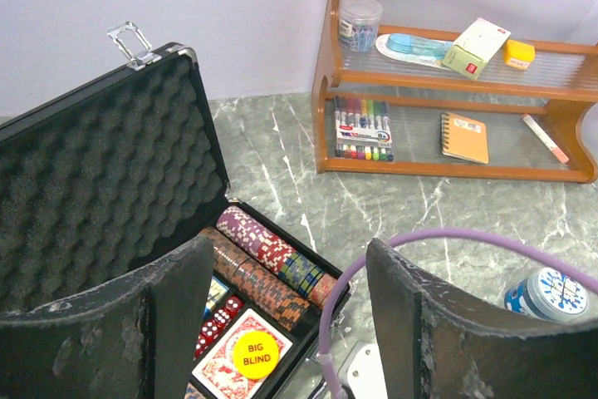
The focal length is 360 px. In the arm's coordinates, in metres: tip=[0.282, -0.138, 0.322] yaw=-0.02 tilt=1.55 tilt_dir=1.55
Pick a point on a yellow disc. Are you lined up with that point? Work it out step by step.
Yellow disc: at (257, 353)
Spot straight below the gripper: (261, 383)
Offset right in the image ≈ -0.008 m
Offset up in the image ≈ 0.028 m
Image right, in the arm's axes = (cos(yaw), sin(yaw)) = (cos(-0.02), sin(-0.02)) = (1.000, -0.020)
Image up, in the arm's axes = (-sin(yaw), cos(yaw)) = (0.020, 1.000)
Move = offset right × image right + offset up × image up = -0.008 × (1.000, -0.020) + 0.028 × (0.020, 1.000) = (-0.007, 0.028) m
Goal = tip + move = (0.282, -0.138) + (-0.007, 0.028) = (0.275, -0.110) m
Length of the move = √((-0.007)² + 0.028²) = 0.029 m
Lined up (within 0.02 m)? 0.029 ≥ 0.02, so no
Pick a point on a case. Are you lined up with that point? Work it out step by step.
Case: at (90, 183)
Spot straight below the gripper: (261, 383)
Offset right in the image ≈ -0.176 m
Offset up in the image ≈ 0.138 m
Image right, in the arm's axes = (cos(yaw), sin(yaw)) = (cos(-0.02), sin(-0.02)) = (1.000, -0.020)
Image up, in the arm's axes = (-sin(yaw), cos(yaw)) = (0.020, 1.000)
Move = offset right × image right + offset up × image up = -0.176 × (1.000, -0.020) + 0.138 × (0.020, 1.000) = (-0.173, 0.142) m
Goal = tip + move = (0.282, -0.138) + (-0.173, 0.142) = (0.109, 0.004) m
Length of the move = √((-0.173)² + 0.142²) = 0.224 m
Lined up (within 0.02 m)? 0.224 ≥ 0.02, so no
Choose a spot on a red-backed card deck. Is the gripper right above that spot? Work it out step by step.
Red-backed card deck: at (215, 371)
Spot straight below the gripper: (261, 383)
Offset right in the image ≈ -0.049 m
Offset up in the image ≈ 0.010 m
Image right, in the arm's axes = (cos(yaw), sin(yaw)) = (cos(-0.02), sin(-0.02)) = (1.000, -0.020)
Image up, in the arm's axes = (-sin(yaw), cos(yaw)) = (0.020, 1.000)
Move = offset right × image right + offset up × image up = -0.049 × (1.000, -0.020) + 0.010 × (0.020, 1.000) = (-0.049, 0.011) m
Goal = tip + move = (0.282, -0.138) + (-0.049, 0.011) = (0.233, -0.127) m
Length of the move = √((-0.049)² + 0.011²) = 0.050 m
Lined up (within 0.02 m)? 0.050 ≥ 0.02, so no
